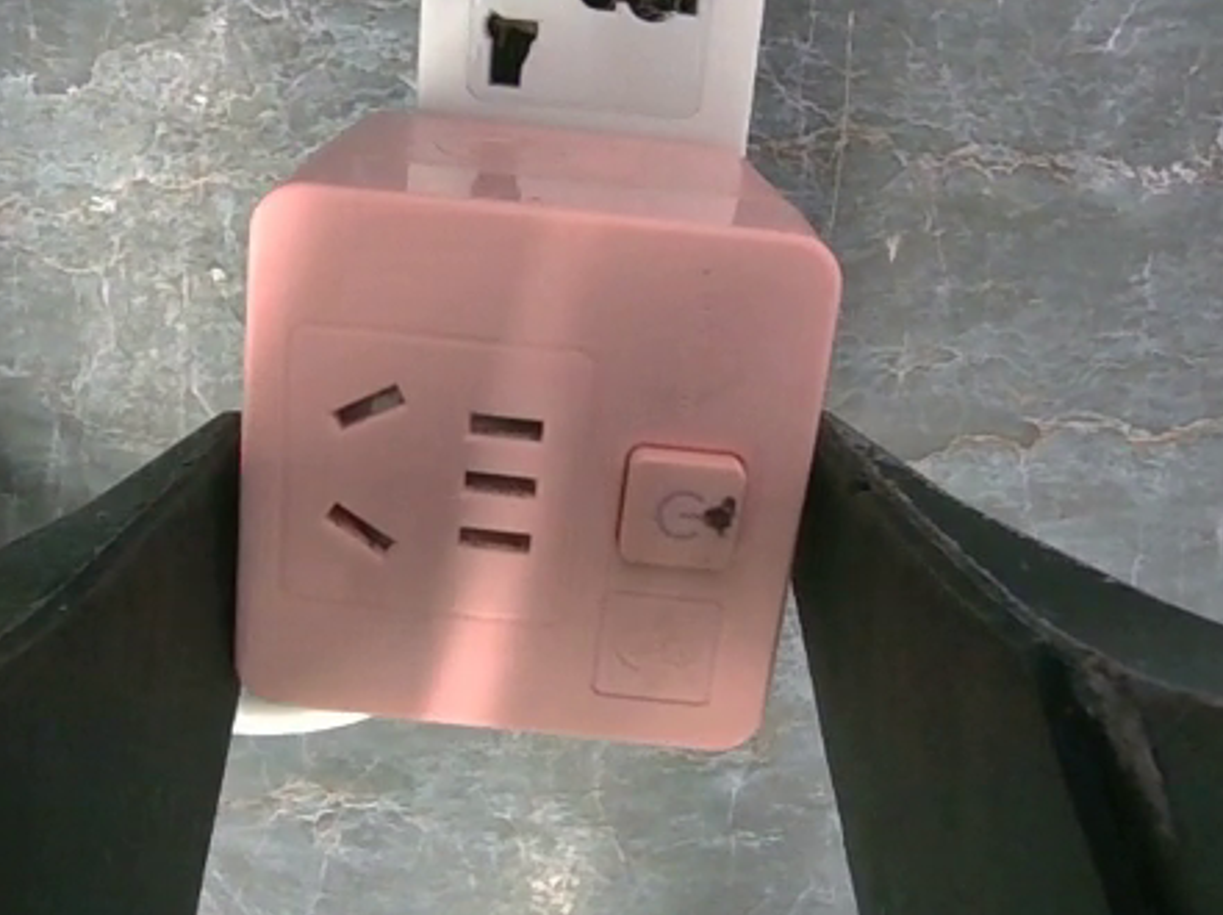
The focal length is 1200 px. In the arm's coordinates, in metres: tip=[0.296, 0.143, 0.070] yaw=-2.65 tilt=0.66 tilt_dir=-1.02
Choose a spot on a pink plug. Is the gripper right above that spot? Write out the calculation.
Pink plug: pixel (547, 295)
Where the gripper would land: (524, 435)
Gap right in the image ~ 0.004 m
Gap up in the image ~ 0.024 m
Image right, in the arm's axes = (cos(yaw), sin(yaw)) = (cos(-2.65), sin(-2.65)) = (-0.882, -0.472)
Image up, in the arm's axes = (-sin(yaw), cos(yaw)) = (0.472, -0.882)
Move = gap right * image right + gap up * image up = 0.004 * (-0.882, -0.472) + 0.024 * (0.472, -0.882) = (0.008, -0.023) m
Goal = tip + move = (0.296, 0.143) + (0.008, -0.023) = (0.304, 0.120) m
Length of the move = sqrt(0.008**2 + (-0.023)**2) = 0.024 m
Lined up (within 0.02 m)? 0.024 >= 0.02, so no
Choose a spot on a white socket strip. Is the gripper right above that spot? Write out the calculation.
White socket strip: pixel (597, 34)
Where the gripper would land: (524, 435)
Gap right in the image ~ 0.008 m
Gap up in the image ~ 0.048 m
Image right, in the arm's axes = (cos(yaw), sin(yaw)) = (cos(-2.65), sin(-2.65)) = (-0.882, -0.472)
Image up, in the arm's axes = (-sin(yaw), cos(yaw)) = (0.472, -0.882)
Move = gap right * image right + gap up * image up = 0.008 * (-0.882, -0.472) + 0.048 * (0.472, -0.882) = (0.016, -0.046) m
Goal = tip + move = (0.296, 0.143) + (0.016, -0.046) = (0.312, 0.097) m
Length of the move = sqrt(0.016**2 + (-0.046)**2) = 0.049 m
Lined up (within 0.02 m)? 0.049 >= 0.02, so no
